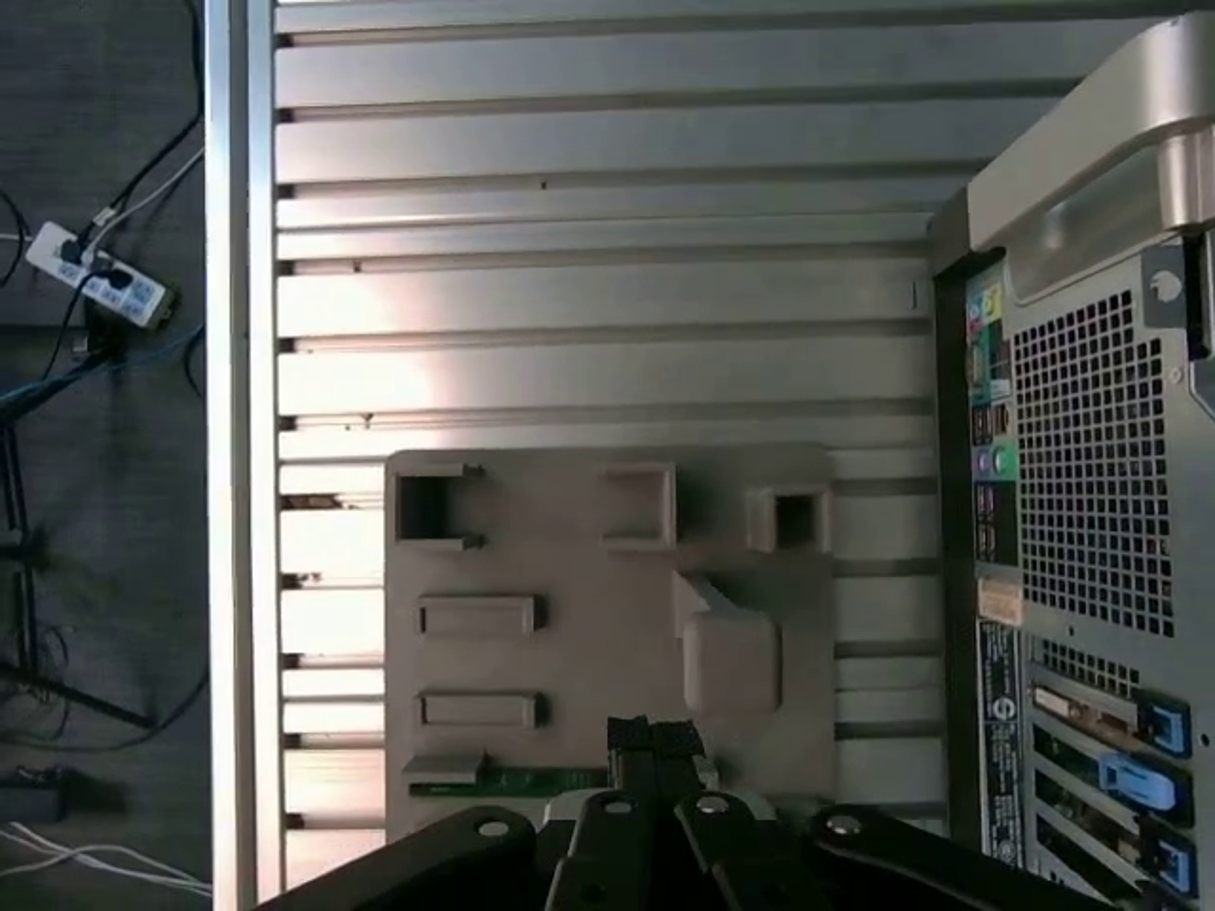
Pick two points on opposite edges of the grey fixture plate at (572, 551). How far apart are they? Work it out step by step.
True size ≈ 21.7 cm
Edge pixels: (386, 644), (834, 635)
Size in pixels = √((834 - 386)² + (644 - 635)²) = 448 px
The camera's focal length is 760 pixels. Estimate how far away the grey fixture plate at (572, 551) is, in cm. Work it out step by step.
Distance = focal length × true size / size in pixels = 760 × 21.7 / 448 = 36.8 cm
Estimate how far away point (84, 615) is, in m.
1.206
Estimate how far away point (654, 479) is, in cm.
36.1
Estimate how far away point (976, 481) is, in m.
0.347
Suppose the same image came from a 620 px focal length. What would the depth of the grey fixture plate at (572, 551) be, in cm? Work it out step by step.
Distance = focal length × true size / size in pixels = 620 × 21.7 / 448 = 30.0 cm
